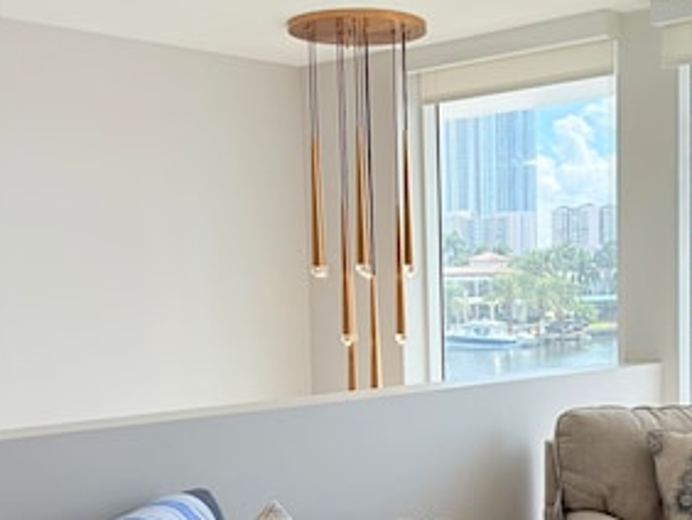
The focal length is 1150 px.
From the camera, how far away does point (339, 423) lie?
128 inches

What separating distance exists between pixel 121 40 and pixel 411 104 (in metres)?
1.31

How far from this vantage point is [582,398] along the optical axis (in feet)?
13.5

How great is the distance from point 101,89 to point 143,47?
0.29 metres

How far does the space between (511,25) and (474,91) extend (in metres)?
0.37

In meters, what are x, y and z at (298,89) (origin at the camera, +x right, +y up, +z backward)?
(-0.22, 0.81, -5.73)

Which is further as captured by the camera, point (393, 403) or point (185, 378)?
point (185, 378)

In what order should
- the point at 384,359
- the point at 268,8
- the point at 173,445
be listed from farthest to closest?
the point at 384,359
the point at 268,8
the point at 173,445

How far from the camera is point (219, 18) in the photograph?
15.5 ft

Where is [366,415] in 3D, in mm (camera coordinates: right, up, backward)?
(61, -452, -3315)

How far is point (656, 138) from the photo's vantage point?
4.52 m

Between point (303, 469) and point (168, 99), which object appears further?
point (168, 99)

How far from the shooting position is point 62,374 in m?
4.82

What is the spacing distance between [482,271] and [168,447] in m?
2.72

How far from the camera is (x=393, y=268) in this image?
5.42 metres

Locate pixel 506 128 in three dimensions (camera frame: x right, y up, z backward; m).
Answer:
(0.73, 0.59, -5.23)

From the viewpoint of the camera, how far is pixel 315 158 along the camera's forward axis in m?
4.78

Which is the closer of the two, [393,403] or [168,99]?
[393,403]

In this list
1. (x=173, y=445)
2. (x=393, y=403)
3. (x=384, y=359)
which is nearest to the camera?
(x=173, y=445)

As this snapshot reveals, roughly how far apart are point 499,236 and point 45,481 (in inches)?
119

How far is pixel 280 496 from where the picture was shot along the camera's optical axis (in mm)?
3090

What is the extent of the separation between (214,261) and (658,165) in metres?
2.06

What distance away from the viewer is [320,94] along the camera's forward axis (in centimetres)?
567
